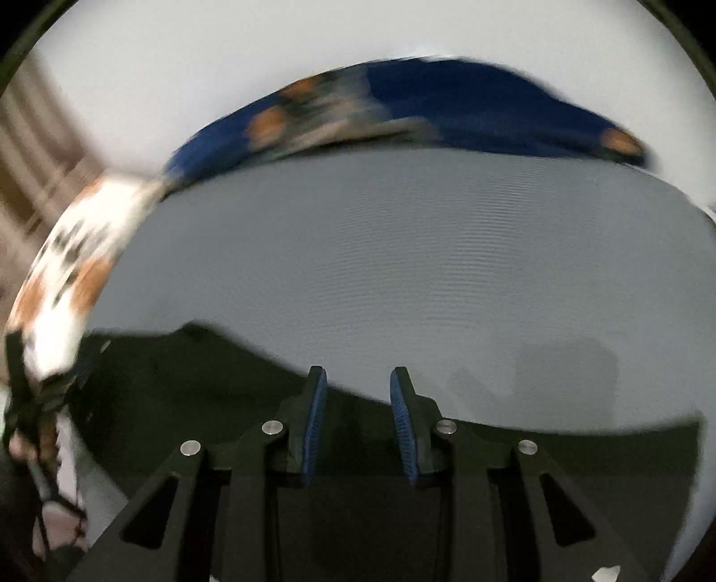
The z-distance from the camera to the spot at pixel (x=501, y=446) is 0.070 m.
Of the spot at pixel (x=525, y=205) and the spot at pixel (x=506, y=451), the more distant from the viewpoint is the spot at pixel (x=525, y=205).
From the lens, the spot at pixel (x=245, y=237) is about 0.306 m away.
